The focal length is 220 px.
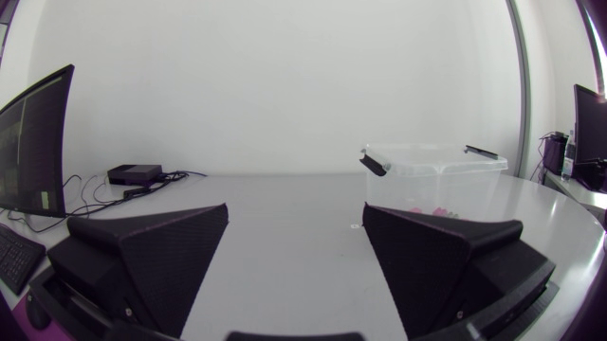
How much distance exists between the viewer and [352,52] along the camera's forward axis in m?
0.716

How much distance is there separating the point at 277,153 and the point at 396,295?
0.736m

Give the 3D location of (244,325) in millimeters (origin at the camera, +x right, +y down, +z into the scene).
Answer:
(-62, 212, 199)

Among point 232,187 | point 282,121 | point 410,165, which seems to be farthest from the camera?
point 282,121

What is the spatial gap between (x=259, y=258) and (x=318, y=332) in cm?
17.9

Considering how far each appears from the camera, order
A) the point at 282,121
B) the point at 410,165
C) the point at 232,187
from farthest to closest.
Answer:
the point at 282,121 → the point at 232,187 → the point at 410,165

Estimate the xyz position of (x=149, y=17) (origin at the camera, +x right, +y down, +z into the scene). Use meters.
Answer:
(-0.644, -0.609, 0.645)

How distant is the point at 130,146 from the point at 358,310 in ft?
3.346

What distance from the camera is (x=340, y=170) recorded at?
0.812 metres

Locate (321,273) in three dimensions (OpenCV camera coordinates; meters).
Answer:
(0.042, 0.188, 0.302)

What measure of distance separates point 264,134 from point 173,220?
0.724 metres

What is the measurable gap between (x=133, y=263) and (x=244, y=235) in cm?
40.1

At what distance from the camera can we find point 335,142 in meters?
0.788

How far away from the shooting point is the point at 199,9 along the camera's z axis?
2.156 feet

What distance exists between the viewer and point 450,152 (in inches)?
16.52

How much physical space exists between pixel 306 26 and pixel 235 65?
299 millimetres

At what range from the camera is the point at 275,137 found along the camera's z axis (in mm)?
779

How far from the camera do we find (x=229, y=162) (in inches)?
31.24

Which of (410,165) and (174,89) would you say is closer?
(410,165)

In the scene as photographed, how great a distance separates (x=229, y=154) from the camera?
0.788 meters

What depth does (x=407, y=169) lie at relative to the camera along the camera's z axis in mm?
263

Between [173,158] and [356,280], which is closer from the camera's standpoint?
[356,280]
